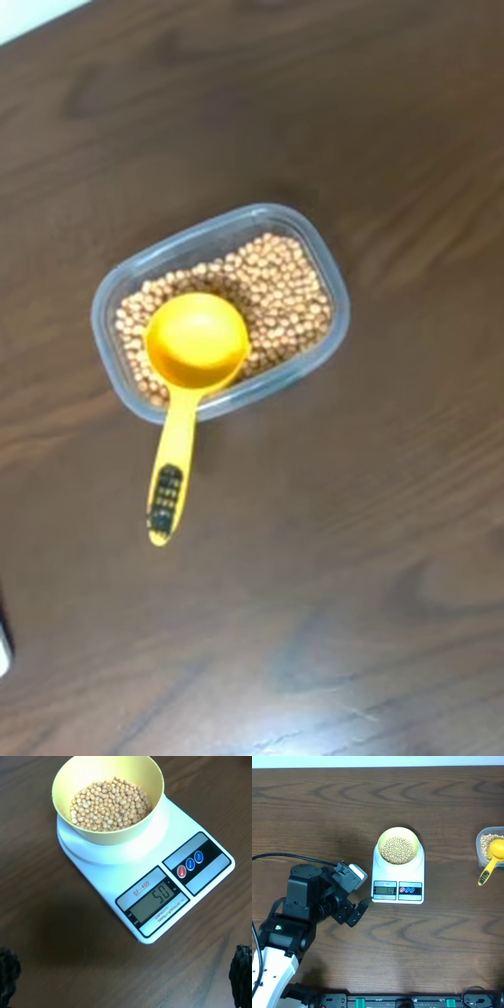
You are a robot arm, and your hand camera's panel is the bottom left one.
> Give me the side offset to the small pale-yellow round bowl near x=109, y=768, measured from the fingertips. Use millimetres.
21 to the left
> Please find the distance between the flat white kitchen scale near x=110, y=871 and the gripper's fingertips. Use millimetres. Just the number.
178
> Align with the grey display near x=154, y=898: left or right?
right
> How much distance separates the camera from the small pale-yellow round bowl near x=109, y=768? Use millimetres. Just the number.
282
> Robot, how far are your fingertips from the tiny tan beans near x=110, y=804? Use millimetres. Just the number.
214
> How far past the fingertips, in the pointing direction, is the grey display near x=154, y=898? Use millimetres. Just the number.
152
